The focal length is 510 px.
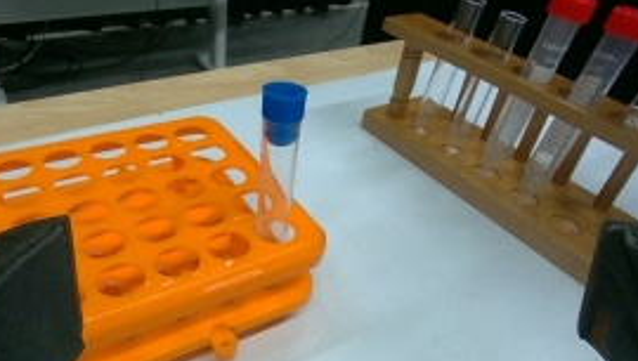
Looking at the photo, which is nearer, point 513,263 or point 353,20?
point 513,263

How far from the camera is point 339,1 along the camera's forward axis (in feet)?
8.73

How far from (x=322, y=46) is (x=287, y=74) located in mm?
1810

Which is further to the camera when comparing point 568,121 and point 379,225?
point 379,225

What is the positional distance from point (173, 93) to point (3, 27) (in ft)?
5.80

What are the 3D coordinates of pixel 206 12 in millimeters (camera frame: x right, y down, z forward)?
(-492, -728, 2258)

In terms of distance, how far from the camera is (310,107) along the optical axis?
427 millimetres

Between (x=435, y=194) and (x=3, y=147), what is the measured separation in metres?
0.30

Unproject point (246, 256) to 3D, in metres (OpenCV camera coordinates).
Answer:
(-0.029, 0.031, 0.205)

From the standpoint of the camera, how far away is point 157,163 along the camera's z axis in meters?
0.25

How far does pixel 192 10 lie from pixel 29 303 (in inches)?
91.92

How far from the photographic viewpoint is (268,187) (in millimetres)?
203

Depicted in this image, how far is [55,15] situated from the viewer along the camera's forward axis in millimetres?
1517

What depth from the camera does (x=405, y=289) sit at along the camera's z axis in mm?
271

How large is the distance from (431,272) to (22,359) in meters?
0.24

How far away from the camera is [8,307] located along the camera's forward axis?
0.06m

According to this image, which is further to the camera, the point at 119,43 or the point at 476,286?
the point at 119,43

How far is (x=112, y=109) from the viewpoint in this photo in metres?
0.42

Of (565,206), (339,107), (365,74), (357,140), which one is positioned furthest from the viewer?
(365,74)

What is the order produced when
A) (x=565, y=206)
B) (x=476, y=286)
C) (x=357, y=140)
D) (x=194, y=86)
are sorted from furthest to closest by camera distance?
1. (x=194, y=86)
2. (x=357, y=140)
3. (x=565, y=206)
4. (x=476, y=286)

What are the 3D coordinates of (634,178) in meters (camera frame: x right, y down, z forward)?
(0.233, -0.001, 0.397)

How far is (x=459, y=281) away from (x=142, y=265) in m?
0.17

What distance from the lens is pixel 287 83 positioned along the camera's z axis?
0.19m
